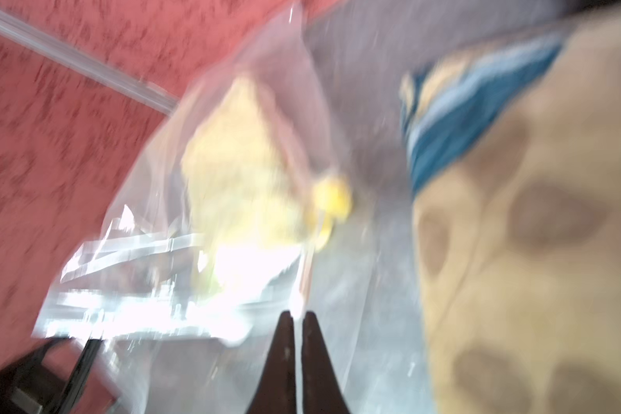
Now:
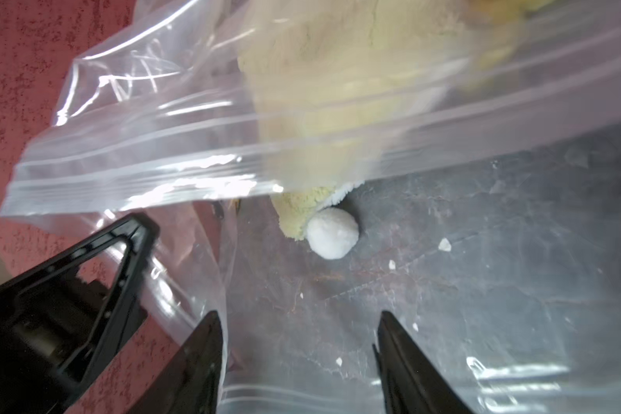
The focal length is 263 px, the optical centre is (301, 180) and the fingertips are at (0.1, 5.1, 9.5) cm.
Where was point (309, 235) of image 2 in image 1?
[224, 336]
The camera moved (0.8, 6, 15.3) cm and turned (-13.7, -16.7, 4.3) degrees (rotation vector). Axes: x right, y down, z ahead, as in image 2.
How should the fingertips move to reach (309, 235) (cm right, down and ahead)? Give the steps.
Same point in image 1: (224, 336)
Lens distortion: small, but non-square pixels can throw off triangulation
Depth: about 25.7 cm
Right of the camera: about 0.7 cm
Down from the camera: about 5.0 cm
Offset = (right, down, depth) - fingertips = (0.7, 5.0, 25.7) - (0.1, 5.1, 9.5) = (0.6, -0.1, 16.2) cm
Is that point where the fingertips would close? no
